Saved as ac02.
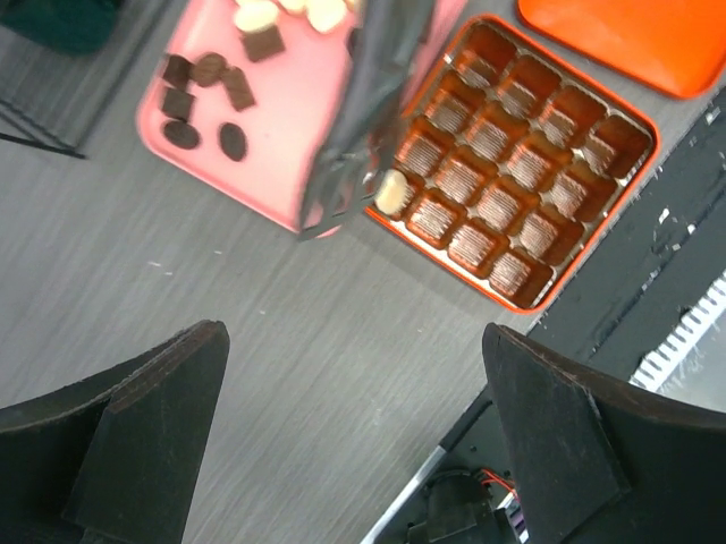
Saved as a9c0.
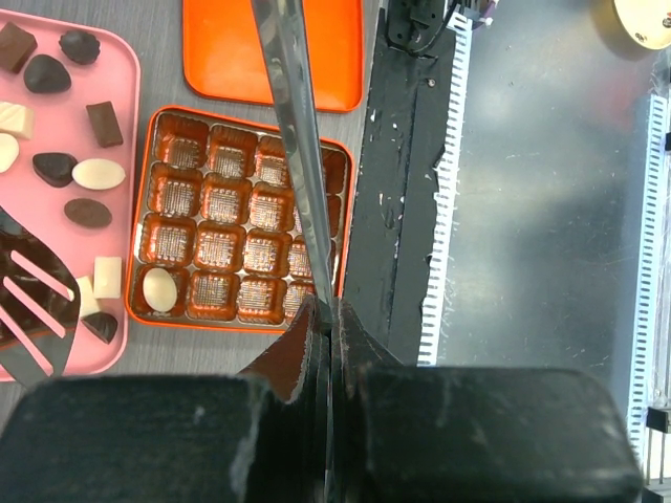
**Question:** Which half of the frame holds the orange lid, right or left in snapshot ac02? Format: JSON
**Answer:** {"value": "right"}

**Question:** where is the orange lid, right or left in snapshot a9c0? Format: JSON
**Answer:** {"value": "left"}

